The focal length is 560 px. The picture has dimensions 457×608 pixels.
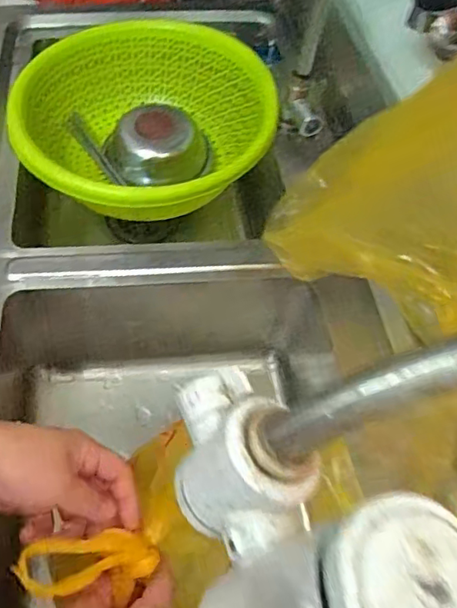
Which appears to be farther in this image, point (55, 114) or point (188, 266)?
point (55, 114)

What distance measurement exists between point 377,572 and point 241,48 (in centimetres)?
74.9

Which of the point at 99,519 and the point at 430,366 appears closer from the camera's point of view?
the point at 430,366

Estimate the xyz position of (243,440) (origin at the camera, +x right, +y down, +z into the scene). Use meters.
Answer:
(0.004, 0.053, 0.236)

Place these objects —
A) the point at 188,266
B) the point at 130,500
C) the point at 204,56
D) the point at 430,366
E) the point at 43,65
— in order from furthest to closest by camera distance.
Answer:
the point at 204,56 > the point at 43,65 > the point at 188,266 > the point at 130,500 > the point at 430,366

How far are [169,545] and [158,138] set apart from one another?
0.50 meters

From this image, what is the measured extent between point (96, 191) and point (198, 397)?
409 millimetres

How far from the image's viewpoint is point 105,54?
80.9cm

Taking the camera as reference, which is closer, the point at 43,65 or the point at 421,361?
the point at 421,361

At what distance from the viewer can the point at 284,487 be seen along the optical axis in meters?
0.23

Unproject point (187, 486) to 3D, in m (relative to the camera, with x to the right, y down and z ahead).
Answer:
(-0.020, 0.081, 0.265)

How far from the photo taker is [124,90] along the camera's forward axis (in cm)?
85.3

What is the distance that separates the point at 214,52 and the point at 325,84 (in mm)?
225

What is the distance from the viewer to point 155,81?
2.819 ft

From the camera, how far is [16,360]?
0.68 metres

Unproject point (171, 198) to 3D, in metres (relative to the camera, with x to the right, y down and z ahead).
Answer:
(-0.066, -0.123, 0.636)

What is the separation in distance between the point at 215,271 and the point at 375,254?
0.755ft

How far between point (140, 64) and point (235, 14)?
0.572ft

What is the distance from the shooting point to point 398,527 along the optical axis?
0.637 feet

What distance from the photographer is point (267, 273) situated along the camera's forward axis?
1.974 ft

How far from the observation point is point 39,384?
0.69 metres

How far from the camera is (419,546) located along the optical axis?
0.19 metres

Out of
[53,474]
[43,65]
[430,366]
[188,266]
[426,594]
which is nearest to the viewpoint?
[426,594]
